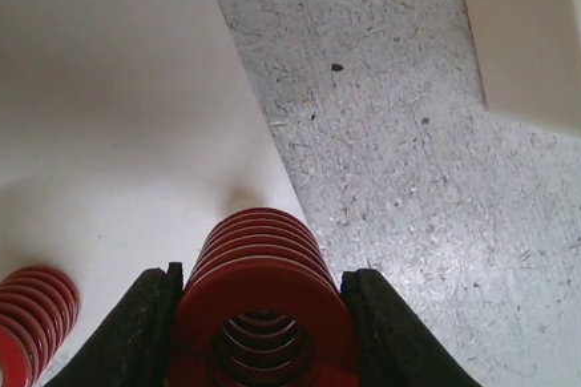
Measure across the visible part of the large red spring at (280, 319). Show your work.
True span ≈ 2.8 cm
Opposite edges: (176, 319), (351, 319)
Span in pixels = 351 - 176 = 175 px
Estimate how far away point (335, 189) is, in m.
0.209
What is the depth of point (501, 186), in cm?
21.5
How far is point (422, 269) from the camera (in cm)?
21.3
